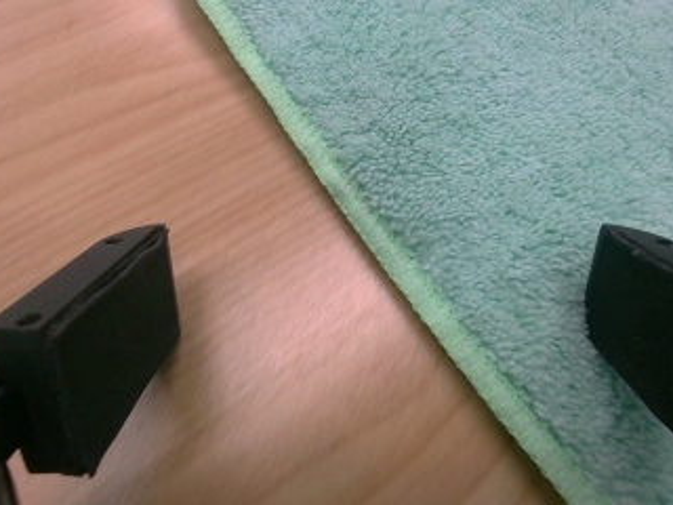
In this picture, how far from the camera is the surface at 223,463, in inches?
3.5

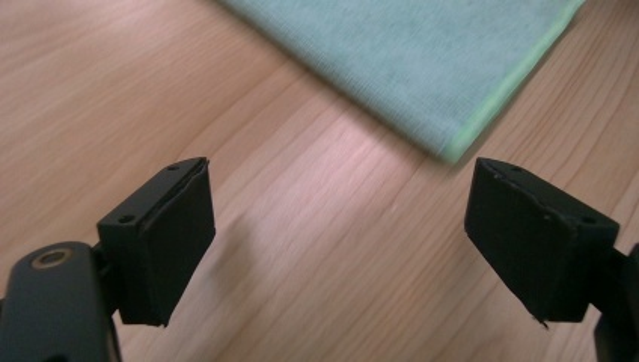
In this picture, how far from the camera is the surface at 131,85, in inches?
5.6

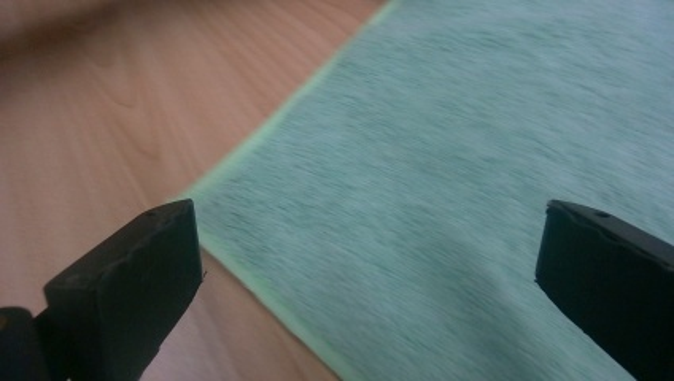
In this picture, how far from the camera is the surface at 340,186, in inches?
5.8

